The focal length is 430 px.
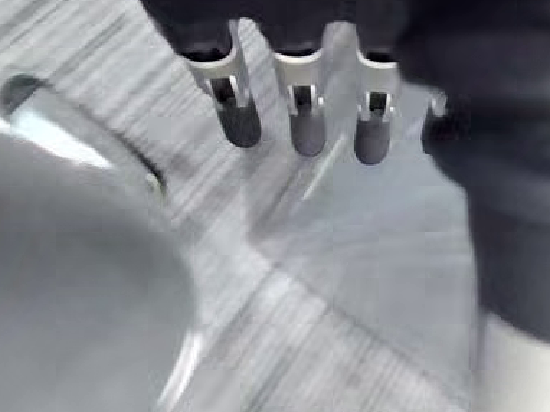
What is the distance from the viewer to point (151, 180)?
0.588 metres

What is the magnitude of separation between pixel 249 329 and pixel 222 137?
26.8 cm

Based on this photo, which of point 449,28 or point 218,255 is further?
point 218,255

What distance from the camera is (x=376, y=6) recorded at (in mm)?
71

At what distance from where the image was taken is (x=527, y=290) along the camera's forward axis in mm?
102

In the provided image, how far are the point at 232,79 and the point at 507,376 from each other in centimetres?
13.1

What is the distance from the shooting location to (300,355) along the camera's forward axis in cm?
62.7

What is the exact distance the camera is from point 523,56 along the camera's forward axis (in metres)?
0.072

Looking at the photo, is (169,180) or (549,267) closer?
(549,267)

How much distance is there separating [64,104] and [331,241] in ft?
1.175

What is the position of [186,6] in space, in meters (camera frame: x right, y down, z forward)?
(-0.015, -0.036, 0.084)

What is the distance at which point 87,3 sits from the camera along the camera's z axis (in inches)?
23.35

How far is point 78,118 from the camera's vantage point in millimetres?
573

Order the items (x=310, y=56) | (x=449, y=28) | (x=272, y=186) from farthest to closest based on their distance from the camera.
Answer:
1. (x=272, y=186)
2. (x=310, y=56)
3. (x=449, y=28)

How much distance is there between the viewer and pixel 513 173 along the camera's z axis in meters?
0.085

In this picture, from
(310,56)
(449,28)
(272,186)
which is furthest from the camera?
(272,186)

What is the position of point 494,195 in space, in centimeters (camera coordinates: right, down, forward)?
(4.9, -0.2, 9.1)

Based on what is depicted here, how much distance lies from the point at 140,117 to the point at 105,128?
43 millimetres

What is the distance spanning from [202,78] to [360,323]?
1.910 feet

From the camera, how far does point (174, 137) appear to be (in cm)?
60.8

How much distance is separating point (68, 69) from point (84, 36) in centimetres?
4.7

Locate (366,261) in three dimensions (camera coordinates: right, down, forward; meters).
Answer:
(0.099, 0.061, 0.464)
